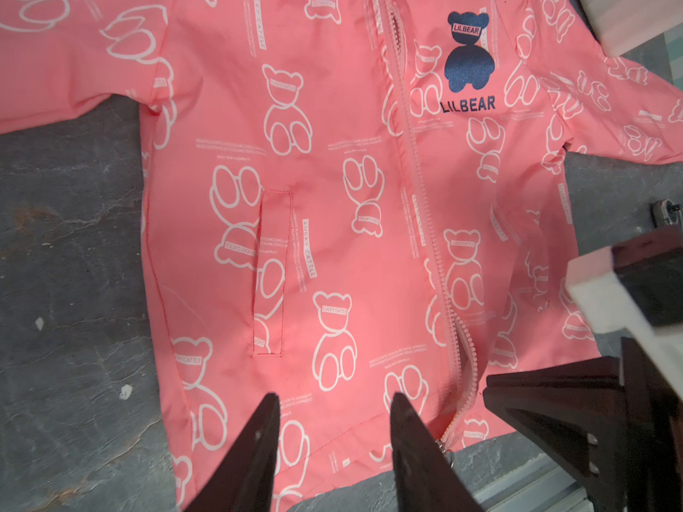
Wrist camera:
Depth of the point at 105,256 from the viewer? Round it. 17cm
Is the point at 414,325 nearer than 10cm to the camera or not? no
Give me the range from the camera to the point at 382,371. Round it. 23cm
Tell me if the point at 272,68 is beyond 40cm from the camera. no
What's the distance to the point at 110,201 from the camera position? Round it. 17cm
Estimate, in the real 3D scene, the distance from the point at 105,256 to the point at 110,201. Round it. 3cm
